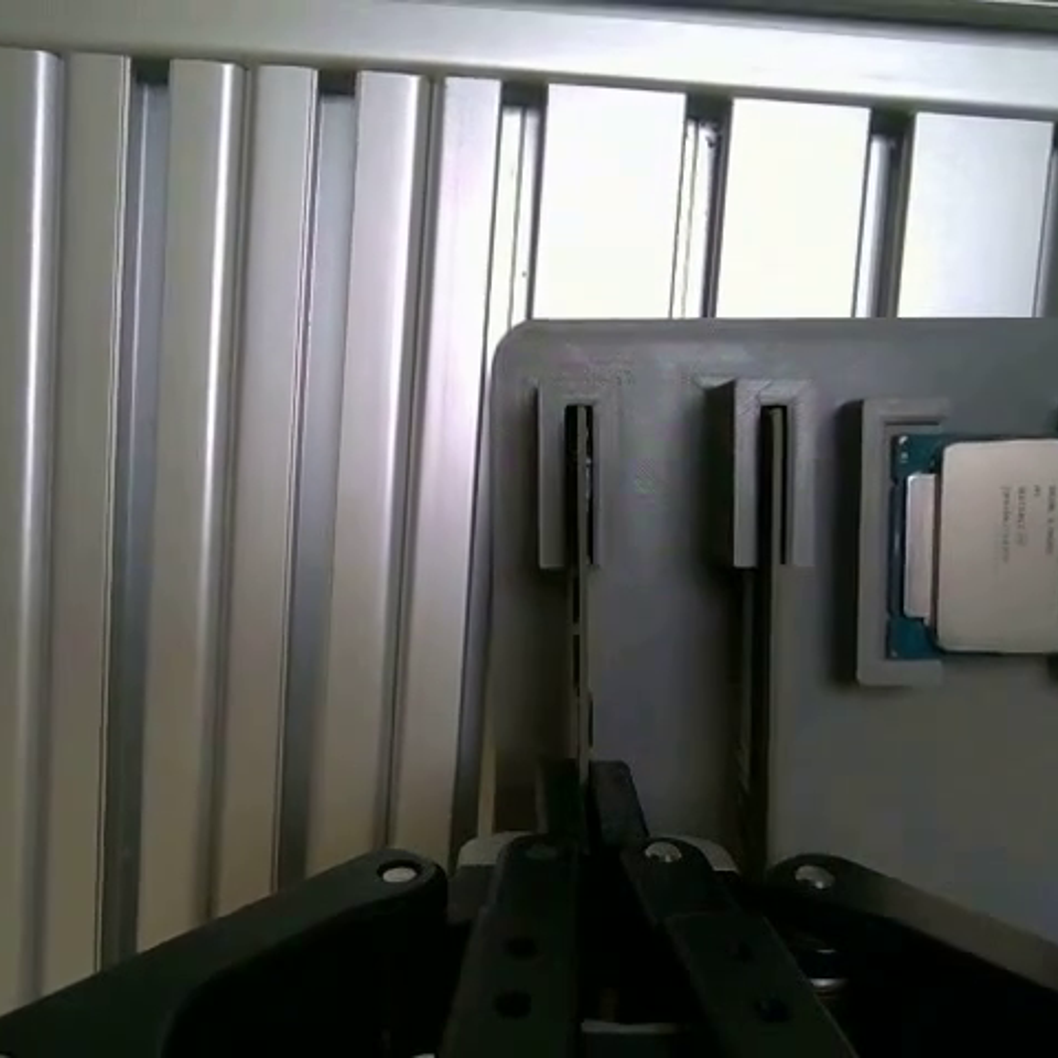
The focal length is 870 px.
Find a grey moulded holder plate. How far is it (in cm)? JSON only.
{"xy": [671, 662], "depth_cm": 18.5}
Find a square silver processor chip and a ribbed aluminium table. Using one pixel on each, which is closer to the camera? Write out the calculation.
Square silver processor chip: at (1019, 541), depth ≈ 17.0 cm
Ribbed aluminium table: at (142, 554), depth ≈ 19.3 cm
Compare the depths: 17.0 < 19.3
Closer: square silver processor chip
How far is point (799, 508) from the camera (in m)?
0.160
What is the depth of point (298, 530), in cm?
19.2
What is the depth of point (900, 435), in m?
0.172
